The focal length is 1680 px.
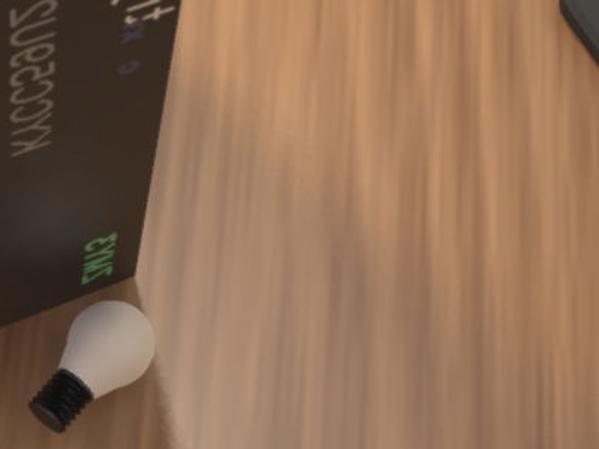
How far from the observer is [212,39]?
48.4cm

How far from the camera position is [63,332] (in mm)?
441

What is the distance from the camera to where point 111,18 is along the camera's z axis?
31.7 cm

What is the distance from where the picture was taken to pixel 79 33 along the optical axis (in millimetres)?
316

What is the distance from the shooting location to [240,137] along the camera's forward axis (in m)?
0.473

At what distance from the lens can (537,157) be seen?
484 mm
